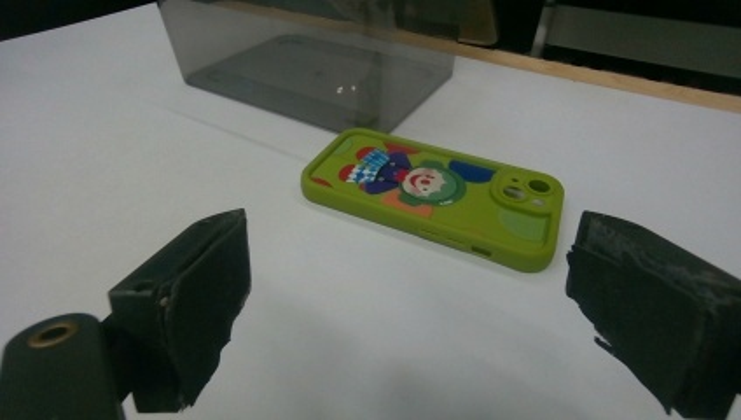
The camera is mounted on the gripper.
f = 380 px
Q1. Say the depth of the phone case at pixel <479, 205>. Use a full sentence.
A1. Relative to the camera, the phone case at pixel <479, 205> sits at a depth of 217 millimetres.

Q2. Whats the length of the phone case at pixel <479, 205>
Use a full sentence.
A2. The object referred to as the phone case at pixel <479, 205> is roughly 149 millimetres long.

